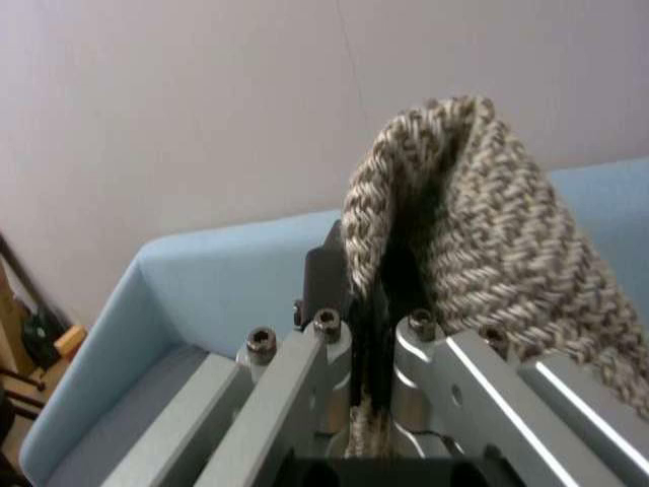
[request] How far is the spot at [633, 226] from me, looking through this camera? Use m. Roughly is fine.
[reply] 0.47 meters
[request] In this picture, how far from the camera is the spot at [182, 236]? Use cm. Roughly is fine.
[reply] 137 centimeters
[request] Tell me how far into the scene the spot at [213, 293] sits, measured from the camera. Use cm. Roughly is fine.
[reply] 124 centimeters
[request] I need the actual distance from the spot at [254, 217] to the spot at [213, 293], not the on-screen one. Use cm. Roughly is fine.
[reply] 28 centimeters
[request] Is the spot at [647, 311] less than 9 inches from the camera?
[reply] No
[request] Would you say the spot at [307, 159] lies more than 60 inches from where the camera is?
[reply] No
